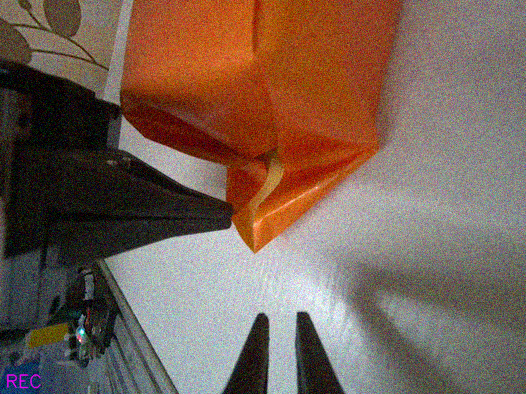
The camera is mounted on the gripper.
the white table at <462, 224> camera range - 8.3 cm
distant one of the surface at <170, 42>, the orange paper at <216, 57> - The surface at <170, 42>
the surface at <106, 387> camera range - 30.5 cm
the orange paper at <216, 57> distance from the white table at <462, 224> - 10.4 cm
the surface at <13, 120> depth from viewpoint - 10.5 cm
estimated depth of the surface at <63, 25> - 52.9 cm
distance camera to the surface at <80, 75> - 56.6 cm
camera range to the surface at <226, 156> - 14.6 cm
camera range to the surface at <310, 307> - 12.6 cm
